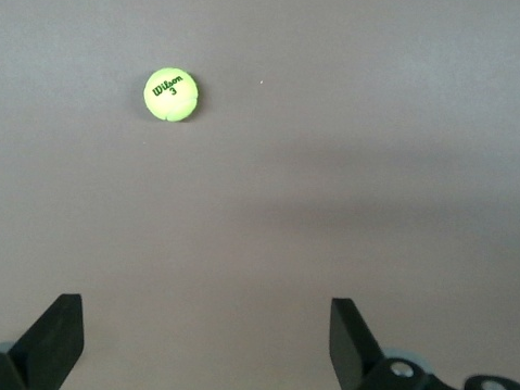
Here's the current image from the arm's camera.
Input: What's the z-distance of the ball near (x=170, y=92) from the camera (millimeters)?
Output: 527 mm.
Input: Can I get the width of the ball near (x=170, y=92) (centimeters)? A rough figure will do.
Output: 7 cm.
